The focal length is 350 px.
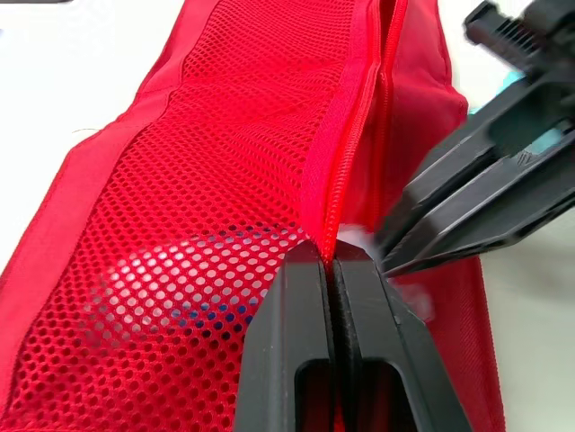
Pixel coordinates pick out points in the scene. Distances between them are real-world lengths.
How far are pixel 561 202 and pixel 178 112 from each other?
15.5 cm

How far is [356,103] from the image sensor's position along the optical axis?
124mm

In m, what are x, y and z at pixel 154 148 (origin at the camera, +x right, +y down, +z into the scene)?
(-0.060, -0.030, 0.158)

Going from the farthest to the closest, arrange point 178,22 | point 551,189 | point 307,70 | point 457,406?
point 178,22 > point 307,70 > point 551,189 > point 457,406

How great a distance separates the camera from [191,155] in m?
0.151

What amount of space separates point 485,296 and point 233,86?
14.4 centimetres

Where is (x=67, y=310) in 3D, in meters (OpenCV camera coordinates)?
(-0.076, 0.033, 0.120)

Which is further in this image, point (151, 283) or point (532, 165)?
point (151, 283)

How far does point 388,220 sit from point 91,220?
0.117m

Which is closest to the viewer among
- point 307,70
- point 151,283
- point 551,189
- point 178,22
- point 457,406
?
point 457,406

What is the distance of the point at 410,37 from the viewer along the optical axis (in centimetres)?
16.9

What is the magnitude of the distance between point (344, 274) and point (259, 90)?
12.5 centimetres

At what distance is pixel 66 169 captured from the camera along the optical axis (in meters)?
0.175

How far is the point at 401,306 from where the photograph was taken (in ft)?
0.214

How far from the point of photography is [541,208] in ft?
0.294

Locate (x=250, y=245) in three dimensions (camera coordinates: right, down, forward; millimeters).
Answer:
(-13, 10, 119)

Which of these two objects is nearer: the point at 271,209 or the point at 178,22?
the point at 271,209

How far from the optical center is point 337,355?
0.065 meters

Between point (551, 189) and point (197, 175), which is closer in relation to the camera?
point (551, 189)

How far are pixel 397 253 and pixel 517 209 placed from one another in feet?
0.110

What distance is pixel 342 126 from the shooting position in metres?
0.116

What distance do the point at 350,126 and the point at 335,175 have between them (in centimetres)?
2.2

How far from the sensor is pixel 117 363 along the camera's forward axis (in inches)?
4.14
